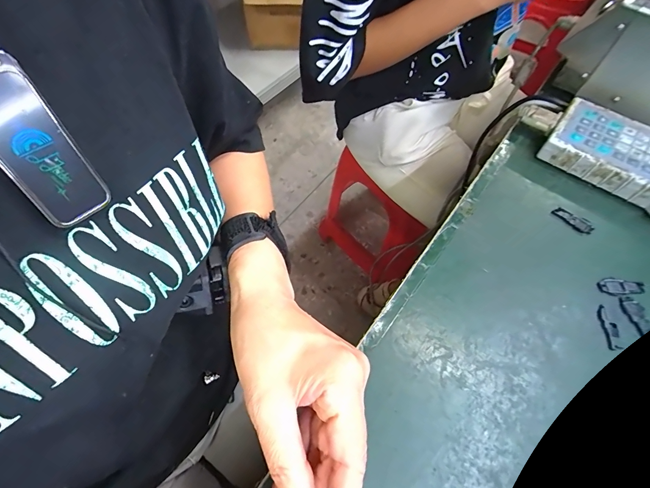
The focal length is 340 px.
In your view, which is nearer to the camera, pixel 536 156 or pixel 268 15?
pixel 536 156

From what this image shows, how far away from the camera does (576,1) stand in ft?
3.317

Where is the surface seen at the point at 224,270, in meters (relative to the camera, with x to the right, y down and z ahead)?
(-0.077, 0.021, 0.259)

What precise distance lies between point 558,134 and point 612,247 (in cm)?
13.2

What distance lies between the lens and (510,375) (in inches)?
10.86

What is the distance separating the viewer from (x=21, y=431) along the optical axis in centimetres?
15.8

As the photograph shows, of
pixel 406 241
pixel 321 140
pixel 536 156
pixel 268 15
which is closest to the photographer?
pixel 536 156

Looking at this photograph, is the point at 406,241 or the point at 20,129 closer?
the point at 20,129

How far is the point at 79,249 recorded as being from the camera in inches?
6.23

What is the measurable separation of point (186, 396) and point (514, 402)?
10.51 inches

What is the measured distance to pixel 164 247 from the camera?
0.622 feet

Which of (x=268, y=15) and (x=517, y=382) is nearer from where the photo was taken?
(x=517, y=382)

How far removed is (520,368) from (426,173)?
414 millimetres

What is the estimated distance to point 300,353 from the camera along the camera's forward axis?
0.611 feet

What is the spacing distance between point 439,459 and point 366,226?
3.151 feet

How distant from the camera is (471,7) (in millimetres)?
432

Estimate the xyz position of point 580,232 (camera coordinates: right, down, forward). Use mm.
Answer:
(260, -12, 344)

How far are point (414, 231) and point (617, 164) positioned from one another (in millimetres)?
458

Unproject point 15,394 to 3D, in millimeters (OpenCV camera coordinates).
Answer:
(-141, 69, 154)

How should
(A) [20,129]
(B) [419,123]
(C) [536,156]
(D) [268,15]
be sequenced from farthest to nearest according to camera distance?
(D) [268,15]
(B) [419,123]
(C) [536,156]
(A) [20,129]

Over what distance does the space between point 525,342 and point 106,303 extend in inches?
12.12

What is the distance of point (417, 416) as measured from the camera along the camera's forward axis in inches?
10.24

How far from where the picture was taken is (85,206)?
0.150 meters
